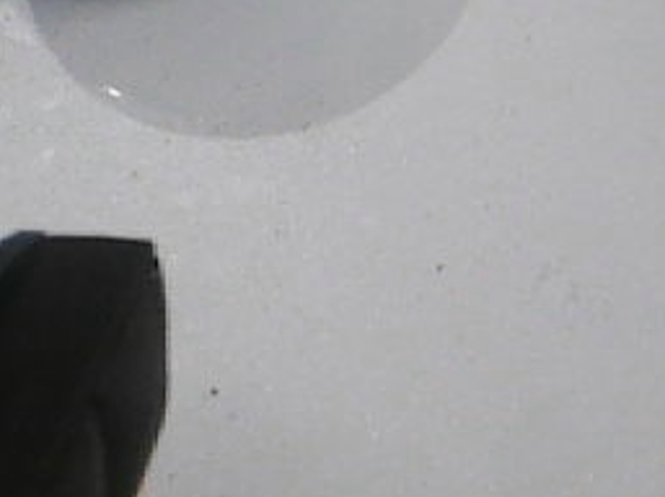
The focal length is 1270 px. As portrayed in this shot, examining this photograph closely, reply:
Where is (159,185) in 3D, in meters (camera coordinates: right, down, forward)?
(-0.046, -0.017, 0.348)

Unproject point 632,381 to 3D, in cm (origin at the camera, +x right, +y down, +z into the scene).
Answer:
(7.3, 3.3, 31.2)

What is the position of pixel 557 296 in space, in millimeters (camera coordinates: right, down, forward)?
(57, 12, 322)

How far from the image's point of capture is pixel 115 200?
13.74 inches

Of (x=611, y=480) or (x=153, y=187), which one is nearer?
(x=611, y=480)

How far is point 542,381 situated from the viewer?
31.6 centimetres

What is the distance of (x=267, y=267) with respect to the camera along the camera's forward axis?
13.24 inches

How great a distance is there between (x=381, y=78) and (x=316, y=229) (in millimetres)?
46

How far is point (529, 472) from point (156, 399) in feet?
0.681

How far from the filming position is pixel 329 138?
345 mm

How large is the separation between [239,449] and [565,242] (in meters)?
0.094

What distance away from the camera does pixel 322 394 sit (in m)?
0.324

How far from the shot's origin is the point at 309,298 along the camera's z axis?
13.07 inches

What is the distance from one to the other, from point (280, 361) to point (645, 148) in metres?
0.109

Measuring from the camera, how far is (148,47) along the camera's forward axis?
36.3 centimetres

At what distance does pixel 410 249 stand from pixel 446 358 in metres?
0.030

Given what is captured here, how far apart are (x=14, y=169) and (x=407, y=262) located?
11.0 cm

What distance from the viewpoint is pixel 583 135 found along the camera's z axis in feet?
1.097

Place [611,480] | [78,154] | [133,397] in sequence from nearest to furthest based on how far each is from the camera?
1. [133,397]
2. [611,480]
3. [78,154]

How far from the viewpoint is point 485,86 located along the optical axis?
34.4cm

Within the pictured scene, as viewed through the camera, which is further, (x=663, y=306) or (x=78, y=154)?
(x=78, y=154)

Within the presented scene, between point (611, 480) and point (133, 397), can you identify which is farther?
point (611, 480)

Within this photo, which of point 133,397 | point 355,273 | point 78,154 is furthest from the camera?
point 78,154
